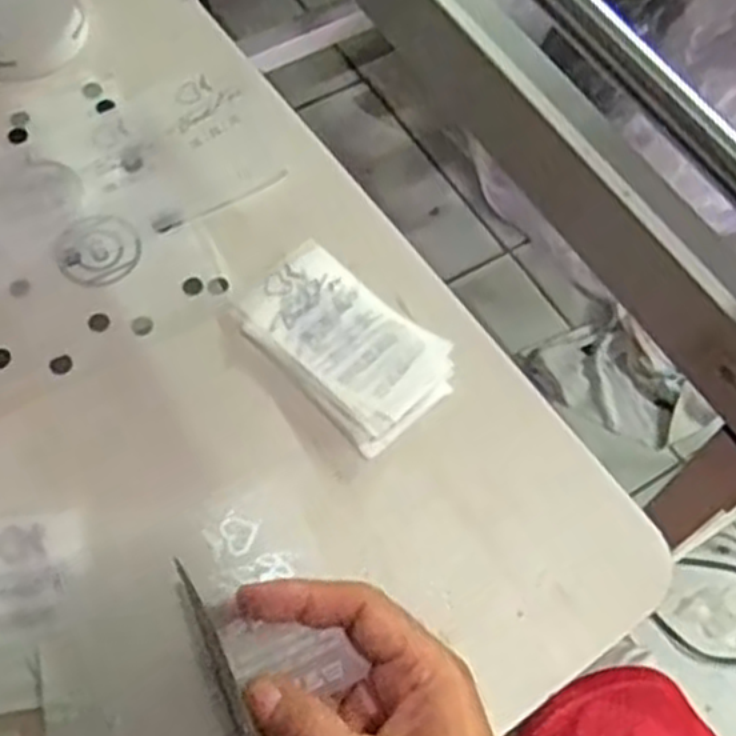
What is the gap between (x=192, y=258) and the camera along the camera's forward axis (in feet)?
1.687

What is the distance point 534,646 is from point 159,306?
0.246 m

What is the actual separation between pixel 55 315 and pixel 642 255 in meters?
0.355

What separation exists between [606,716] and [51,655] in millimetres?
309

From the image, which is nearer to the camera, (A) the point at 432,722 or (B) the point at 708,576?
(A) the point at 432,722

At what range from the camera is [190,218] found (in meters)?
0.527

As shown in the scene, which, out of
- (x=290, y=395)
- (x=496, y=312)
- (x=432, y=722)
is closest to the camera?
(x=432, y=722)

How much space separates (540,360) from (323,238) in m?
0.868

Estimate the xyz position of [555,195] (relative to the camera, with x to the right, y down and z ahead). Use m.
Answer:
(0.126, -0.117, 0.661)

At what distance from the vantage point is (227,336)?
493 millimetres

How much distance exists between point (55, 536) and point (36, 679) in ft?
0.205

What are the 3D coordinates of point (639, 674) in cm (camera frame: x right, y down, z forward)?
(16.0, 18.0, 58.3)

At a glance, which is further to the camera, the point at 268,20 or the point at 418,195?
the point at 268,20

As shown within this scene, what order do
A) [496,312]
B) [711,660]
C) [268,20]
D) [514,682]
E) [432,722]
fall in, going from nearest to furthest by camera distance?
[432,722], [514,682], [711,660], [496,312], [268,20]

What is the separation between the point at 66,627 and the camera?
42.5 centimetres

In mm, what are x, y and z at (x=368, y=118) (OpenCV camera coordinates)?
(1, -392, 1527)

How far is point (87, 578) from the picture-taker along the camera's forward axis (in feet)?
1.430

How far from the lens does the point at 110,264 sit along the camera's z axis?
20.08 inches

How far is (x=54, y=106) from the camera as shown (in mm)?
552

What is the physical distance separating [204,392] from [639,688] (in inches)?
12.05

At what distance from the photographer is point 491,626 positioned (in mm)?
443

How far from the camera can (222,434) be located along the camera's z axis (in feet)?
1.551

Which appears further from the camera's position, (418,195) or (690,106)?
(418,195)
